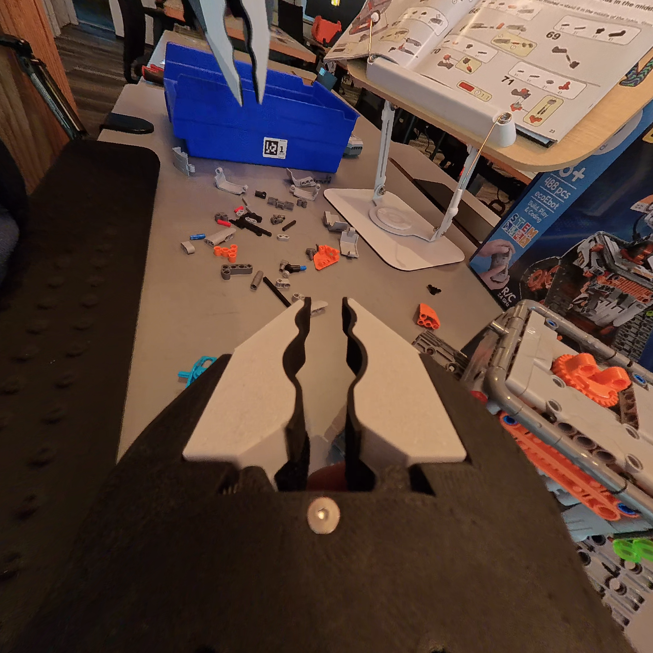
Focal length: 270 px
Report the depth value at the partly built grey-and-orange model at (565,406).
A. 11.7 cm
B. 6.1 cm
A
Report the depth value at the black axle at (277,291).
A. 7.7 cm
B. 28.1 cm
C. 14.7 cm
B
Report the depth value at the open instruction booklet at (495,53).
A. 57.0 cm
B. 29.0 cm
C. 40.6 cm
B
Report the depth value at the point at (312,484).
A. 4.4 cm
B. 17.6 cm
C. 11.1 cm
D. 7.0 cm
B
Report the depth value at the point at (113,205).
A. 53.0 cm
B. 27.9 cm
B
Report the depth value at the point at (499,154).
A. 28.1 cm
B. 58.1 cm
A
